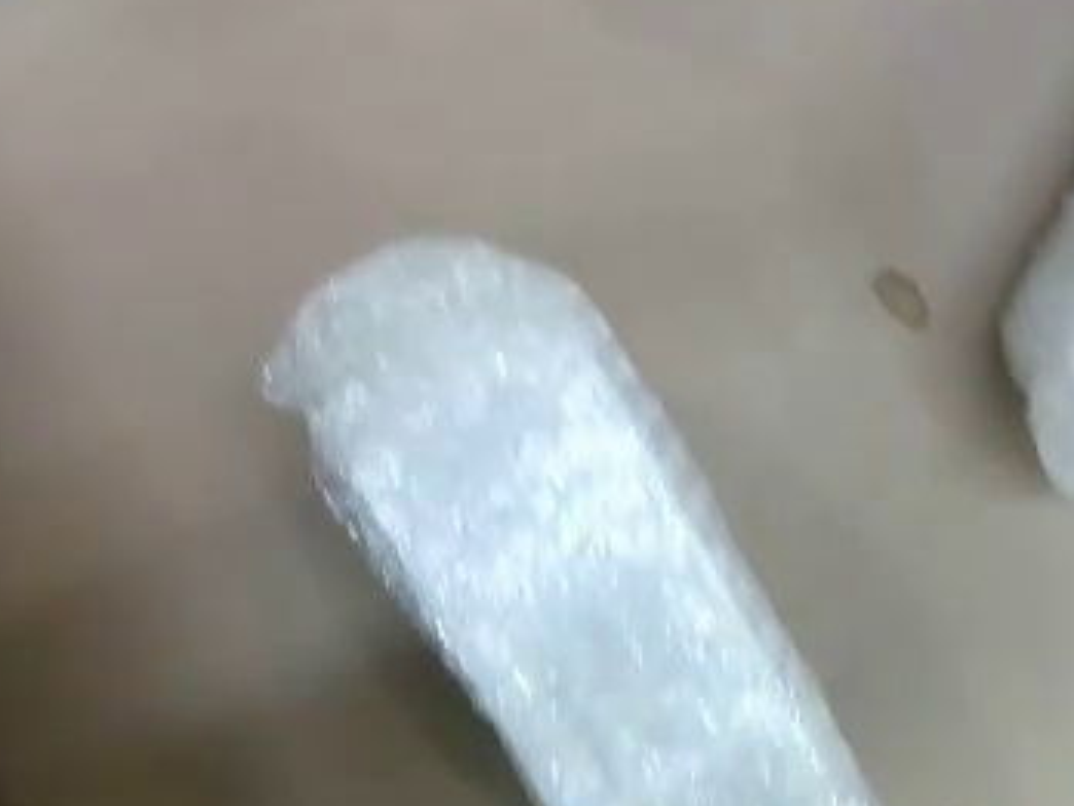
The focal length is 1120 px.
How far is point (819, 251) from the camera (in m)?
0.257
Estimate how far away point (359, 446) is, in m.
0.189
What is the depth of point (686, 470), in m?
0.194
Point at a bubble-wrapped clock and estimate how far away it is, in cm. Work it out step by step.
Position in the image: (591, 643)
Edge pixels: (497, 735), (748, 571)
Apparent size = √((748 - 497)² + (735 - 571)²) = 300 px
Actual size ≈ 5.3 cm
Depth = focal length · actual size / apparent size = 1120 · 5.3 / 300 = 19.8 cm
